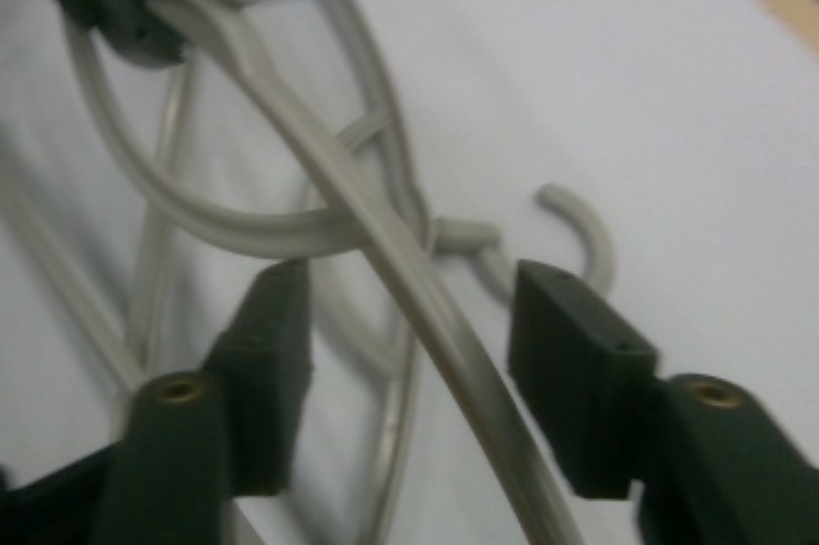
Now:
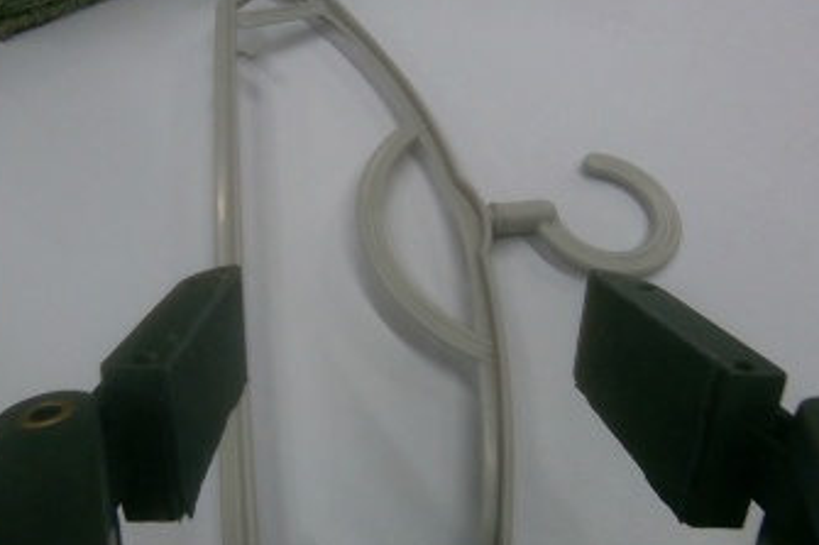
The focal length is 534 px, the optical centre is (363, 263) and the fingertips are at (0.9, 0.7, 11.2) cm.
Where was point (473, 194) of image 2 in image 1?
[423, 202]
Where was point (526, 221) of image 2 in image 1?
[470, 241]
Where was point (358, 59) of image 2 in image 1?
[341, 30]
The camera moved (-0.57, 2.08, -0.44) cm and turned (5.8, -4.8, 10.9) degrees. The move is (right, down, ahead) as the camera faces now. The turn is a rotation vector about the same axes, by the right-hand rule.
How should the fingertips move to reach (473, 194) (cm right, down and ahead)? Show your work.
In image 1: (423, 202)
Lens distortion: small
With the camera's turn undone = (423, 202) rotated by (-5.8, 4.8, -10.9) degrees = (460, 241)
Shift in y = 241 - 194 = 47 px
Pixels from centre = 241 - 263 = -22 px
Depth = (focal length * move down - pixels from centre * move ahead) / shift = (534 * 2.08 - (-22) * (-0.44)) / 47 = (1110.72 - 9.68) / 47 = 1101.04 / 47 = 23.4 cm
Right of the camera = (x - centre x) * depth / focal length = (473 - 363) * 23.4 / 534 = 4.8 cm
Down from the camera = (y - centre y) * depth / focal length = (194 - 263) * 23.4 / 534 = -3.0 cm
Offset = (right, down, depth) - fingertips = (4.8, -3.0, 23.4) - (0.9, 0.7, 11.2) = (3.9, -3.7, 12.2) cm
Is that point where the fingertips would close? no
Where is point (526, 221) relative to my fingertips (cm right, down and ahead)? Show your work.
In image 1: (470, 241)
Lens distortion: small
With the camera's turn undone = (470, 241) rotated by (-5.8, 4.8, -10.9) degrees = (516, 270)
Shift in y = 270 - 221 = 49 px
Pixels from centre = 270 - 263 = 7 px
Depth = (focal length * move down - pixels from centre * move ahead) / shift = (534 * 2.08 - 7 * (-0.44)) / 49 = (1110.72 - (-3.08)) / 49 = 1113.8 / 49 = 22.7 cm
Right of the camera = (x - centre x) * depth / focal length = (526 - 363) * 22.7 / 534 = 6.9 cm
Down from the camera = (y - centre y) * depth / focal length = (221 - 263) * 22.7 / 534 = -1.8 cm
Offset = (right, down, depth) - fingertips = (6.9, -1.8, 22.7) - (0.9, 0.7, 11.2) = (6.0, -2.5, 11.5) cm
Is that point where the fingertips would close? no
